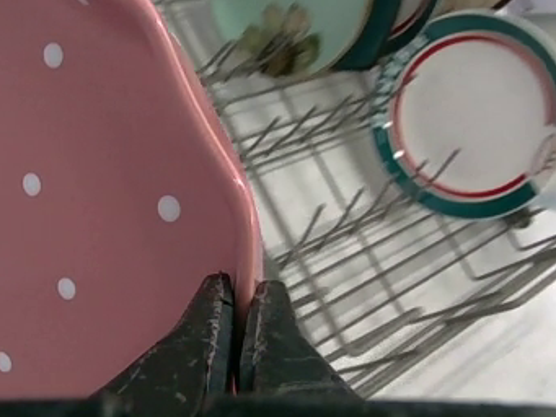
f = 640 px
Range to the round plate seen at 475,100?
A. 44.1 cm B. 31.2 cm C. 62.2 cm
C.
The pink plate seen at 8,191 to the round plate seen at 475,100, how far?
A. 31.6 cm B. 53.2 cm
B.
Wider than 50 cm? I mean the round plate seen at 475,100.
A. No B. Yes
A.
